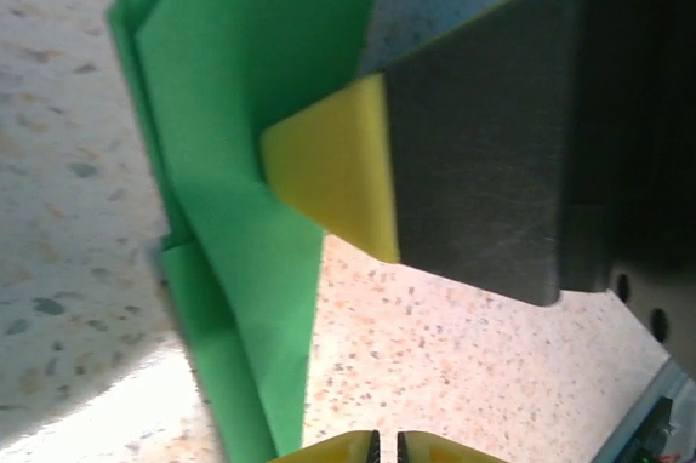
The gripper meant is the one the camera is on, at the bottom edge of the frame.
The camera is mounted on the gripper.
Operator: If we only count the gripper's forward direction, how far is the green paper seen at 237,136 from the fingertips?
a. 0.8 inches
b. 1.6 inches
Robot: b
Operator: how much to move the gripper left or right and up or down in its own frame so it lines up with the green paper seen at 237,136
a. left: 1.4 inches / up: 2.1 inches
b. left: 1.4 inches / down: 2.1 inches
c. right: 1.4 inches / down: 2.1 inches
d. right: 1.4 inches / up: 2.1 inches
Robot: a
